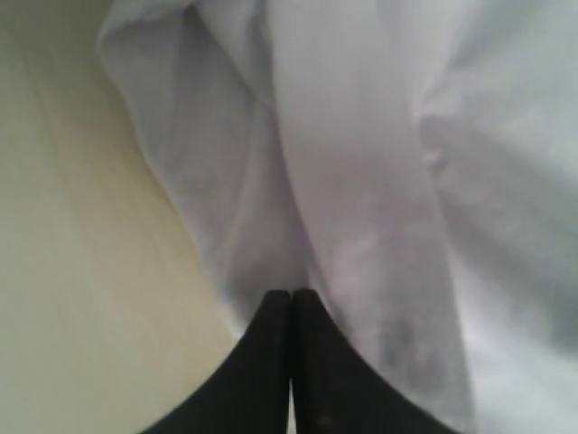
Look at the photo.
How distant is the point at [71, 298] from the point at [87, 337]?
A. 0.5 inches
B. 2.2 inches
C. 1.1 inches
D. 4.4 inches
A. 0.5 inches
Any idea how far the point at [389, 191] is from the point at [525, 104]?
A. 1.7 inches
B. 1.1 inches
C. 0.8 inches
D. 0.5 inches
A. 1.7 inches
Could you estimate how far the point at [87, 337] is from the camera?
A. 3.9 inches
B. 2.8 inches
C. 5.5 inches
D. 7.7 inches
C. 5.5 inches
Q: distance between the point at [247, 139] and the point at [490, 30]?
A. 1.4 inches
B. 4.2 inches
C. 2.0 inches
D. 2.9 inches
D. 2.9 inches
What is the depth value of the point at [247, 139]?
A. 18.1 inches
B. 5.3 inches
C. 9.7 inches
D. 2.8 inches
B. 5.3 inches
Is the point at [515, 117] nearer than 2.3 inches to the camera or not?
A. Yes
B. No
B. No
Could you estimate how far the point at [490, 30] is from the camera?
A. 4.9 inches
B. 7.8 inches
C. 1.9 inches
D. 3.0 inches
A. 4.9 inches
